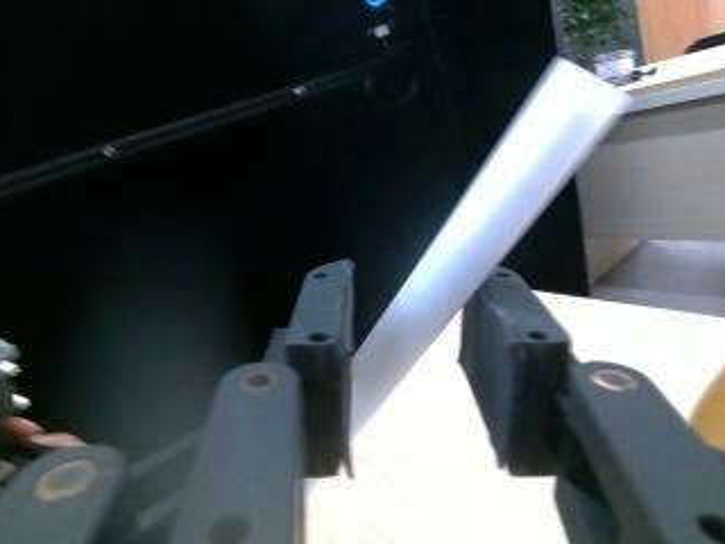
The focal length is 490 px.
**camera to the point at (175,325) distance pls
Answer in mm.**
Estimated at 1360 millimeters.

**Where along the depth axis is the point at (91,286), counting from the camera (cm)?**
The camera is 122.5 centimeters from the point at (91,286).

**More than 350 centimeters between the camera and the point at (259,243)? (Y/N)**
N.

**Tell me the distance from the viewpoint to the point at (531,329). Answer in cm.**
Looks like 8.2 centimeters.

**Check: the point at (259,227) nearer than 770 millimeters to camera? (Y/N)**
N.

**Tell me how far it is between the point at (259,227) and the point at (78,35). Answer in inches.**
About 25.2 inches apart.

